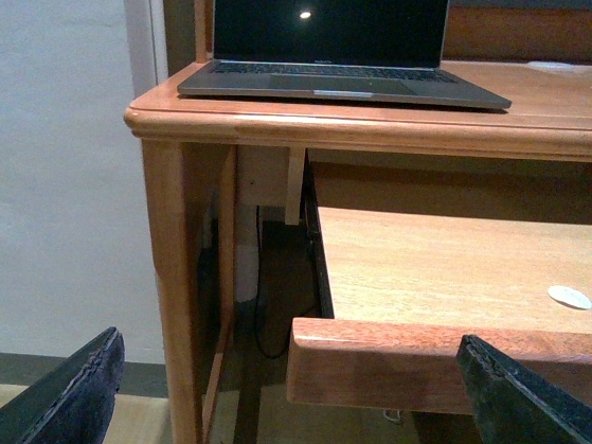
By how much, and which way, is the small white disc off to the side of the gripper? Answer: 201 mm to the right.
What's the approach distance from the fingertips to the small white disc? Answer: 153 mm.
